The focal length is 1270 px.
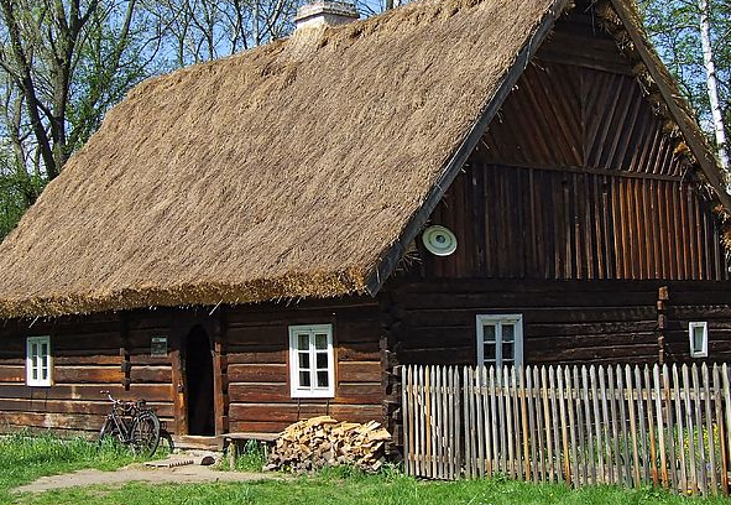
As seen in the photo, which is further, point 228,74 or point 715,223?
point 228,74

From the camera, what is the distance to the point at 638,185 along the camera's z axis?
1964 centimetres

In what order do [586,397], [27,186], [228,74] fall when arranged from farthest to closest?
[27,186] → [228,74] → [586,397]

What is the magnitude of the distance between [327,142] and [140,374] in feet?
16.8

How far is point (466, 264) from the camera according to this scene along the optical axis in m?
17.2

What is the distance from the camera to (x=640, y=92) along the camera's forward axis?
19.8 m

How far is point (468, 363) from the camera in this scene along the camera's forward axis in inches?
684

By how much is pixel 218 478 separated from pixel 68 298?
5.53m

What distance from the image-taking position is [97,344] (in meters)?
21.9

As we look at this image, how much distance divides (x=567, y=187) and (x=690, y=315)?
11.4 ft

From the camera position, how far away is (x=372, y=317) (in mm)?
16577

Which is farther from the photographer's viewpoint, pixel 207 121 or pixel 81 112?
pixel 81 112

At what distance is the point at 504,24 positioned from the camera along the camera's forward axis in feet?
59.0

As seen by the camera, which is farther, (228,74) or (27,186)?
(27,186)

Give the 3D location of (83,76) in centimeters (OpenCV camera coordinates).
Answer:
(-833, -521, 3763)

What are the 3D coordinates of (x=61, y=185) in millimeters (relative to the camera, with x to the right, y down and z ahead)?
(-6341, -1407, 26594)

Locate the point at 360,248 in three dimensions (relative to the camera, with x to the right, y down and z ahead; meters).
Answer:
(-0.06, -0.05, 15.55)

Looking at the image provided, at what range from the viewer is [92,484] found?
1634 centimetres

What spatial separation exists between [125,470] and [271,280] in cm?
373

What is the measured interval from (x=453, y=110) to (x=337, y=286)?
313cm

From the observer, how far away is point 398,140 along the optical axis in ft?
57.4

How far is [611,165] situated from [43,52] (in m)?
21.1

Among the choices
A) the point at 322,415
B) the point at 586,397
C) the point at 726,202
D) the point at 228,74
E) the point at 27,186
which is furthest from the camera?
the point at 27,186
